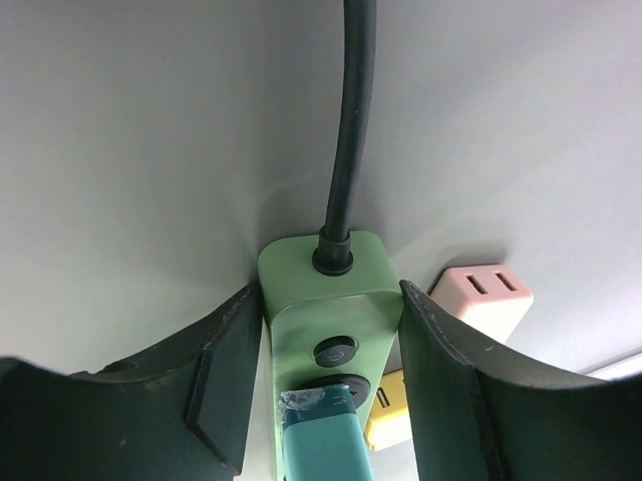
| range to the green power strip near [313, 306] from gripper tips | 33 millimeters. |
